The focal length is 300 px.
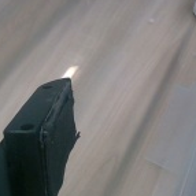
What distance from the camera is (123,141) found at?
22.7 centimetres

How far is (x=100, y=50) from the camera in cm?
27.9

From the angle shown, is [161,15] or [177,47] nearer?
[177,47]

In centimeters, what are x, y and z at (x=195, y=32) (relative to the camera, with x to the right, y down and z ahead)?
(10.1, -6.8, 30.0)

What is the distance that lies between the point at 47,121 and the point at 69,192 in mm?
136

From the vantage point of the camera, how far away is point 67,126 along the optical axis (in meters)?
0.10

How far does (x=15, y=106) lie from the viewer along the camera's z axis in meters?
0.24

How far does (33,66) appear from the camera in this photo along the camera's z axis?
0.26 meters

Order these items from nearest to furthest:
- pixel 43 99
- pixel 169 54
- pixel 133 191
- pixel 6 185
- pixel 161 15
pixel 6 185 → pixel 43 99 → pixel 133 191 → pixel 169 54 → pixel 161 15

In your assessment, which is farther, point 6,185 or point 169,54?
point 169,54

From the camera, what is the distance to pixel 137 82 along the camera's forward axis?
259 mm

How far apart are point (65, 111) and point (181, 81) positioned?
190mm

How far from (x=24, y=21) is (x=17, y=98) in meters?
0.09

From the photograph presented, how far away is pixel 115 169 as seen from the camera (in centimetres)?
21.4

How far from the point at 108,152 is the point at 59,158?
5.40 inches

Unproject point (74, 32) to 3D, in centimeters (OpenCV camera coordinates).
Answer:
(-2.1, -6.3, 29.0)

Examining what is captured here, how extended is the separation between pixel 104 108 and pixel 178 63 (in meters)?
0.09

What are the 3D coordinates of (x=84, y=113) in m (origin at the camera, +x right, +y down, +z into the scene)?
(-0.010, 0.012, 0.240)

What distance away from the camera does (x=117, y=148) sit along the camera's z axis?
0.22m

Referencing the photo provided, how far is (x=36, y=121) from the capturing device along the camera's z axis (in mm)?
80

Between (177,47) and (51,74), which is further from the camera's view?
(177,47)

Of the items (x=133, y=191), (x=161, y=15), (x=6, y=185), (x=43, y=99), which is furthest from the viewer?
(x=161, y=15)

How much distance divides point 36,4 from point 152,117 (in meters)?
0.17
